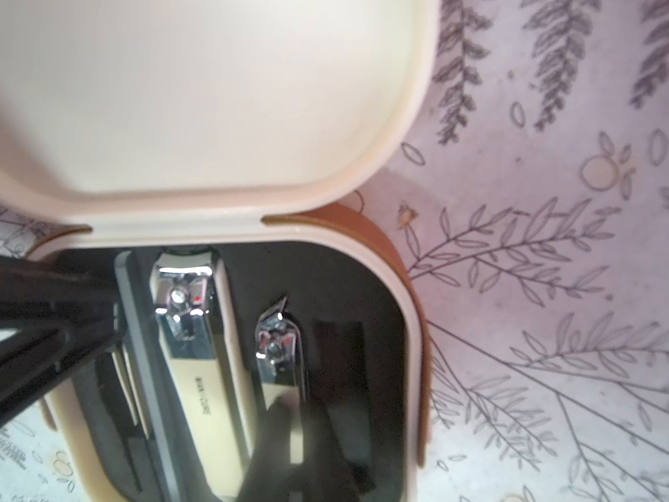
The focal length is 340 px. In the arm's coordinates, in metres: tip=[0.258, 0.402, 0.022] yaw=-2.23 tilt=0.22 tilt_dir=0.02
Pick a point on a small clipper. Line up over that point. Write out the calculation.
Small clipper: at (189, 280)
Going straight down, the gripper lands at: (297, 425)
Error right in the image ≈ -0.027 m
Error up in the image ≈ 0.041 m
Image right, in the arm's axes = (cos(yaw), sin(yaw)) = (cos(-2.23), sin(-2.23)) = (-0.612, -0.790)
Image up, in the arm's axes = (-sin(yaw), cos(yaw)) = (0.790, -0.612)
Move = error right * image right + error up * image up = -0.027 * (-0.612, -0.790) + 0.041 * (0.790, -0.612) = (0.049, -0.004) m
New position = tip + move = (0.258, 0.402) + (0.049, -0.004) = (0.307, 0.398) m
Length of the move = sqrt(0.049^2 + (-0.004)^2) = 0.049 m
Lined up already (within 0.02 m)? 0.049 >= 0.02, so no
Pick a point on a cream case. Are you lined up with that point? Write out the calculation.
Cream case: at (166, 92)
Going straight down, the gripper lands at: (297, 425)
Error right in the image ≈ -0.027 m
Error up in the image ≈ 0.082 m
Image right, in the arm's axes = (cos(yaw), sin(yaw)) = (cos(-2.23), sin(-2.23)) = (-0.612, -0.790)
Image up, in the arm's axes = (-sin(yaw), cos(yaw)) = (0.790, -0.612)
Move = error right * image right + error up * image up = -0.027 * (-0.612, -0.790) + 0.082 * (0.790, -0.612) = (0.081, -0.029) m
New position = tip + move = (0.258, 0.402) + (0.081, -0.029) = (0.339, 0.373) m
Length of the move = sqrt(0.081^2 + (-0.029)^2) = 0.086 m
Lined up (within 0.02 m)? 0.086 >= 0.02, so no
